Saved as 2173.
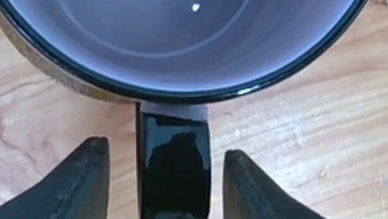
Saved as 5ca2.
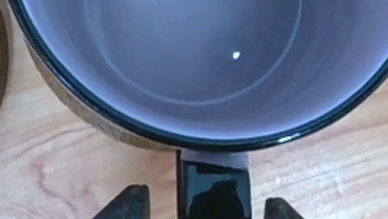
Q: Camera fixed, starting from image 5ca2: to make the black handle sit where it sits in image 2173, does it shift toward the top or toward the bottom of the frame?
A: Toward the top.
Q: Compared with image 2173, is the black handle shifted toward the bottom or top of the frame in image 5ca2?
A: Bottom.
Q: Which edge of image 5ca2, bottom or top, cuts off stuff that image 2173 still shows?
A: Bottom.
